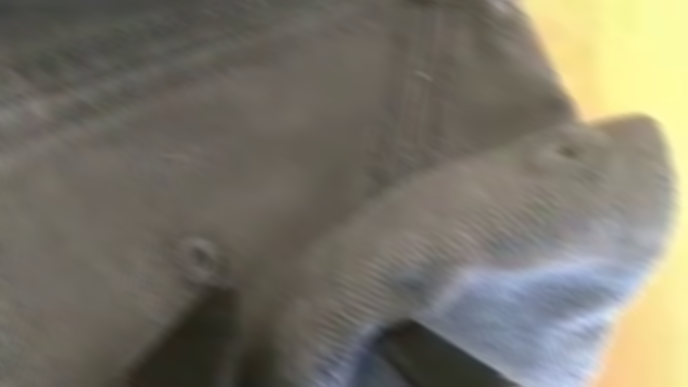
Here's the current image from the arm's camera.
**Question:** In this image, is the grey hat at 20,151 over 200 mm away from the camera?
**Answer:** nope

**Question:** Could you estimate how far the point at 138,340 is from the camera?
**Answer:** 99 mm

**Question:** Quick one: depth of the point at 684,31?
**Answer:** 144 mm

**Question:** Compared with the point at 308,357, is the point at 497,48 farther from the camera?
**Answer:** yep

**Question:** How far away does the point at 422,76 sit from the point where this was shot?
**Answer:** 115 mm

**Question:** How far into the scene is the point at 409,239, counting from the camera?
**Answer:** 95 mm

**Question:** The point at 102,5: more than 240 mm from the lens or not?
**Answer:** nope

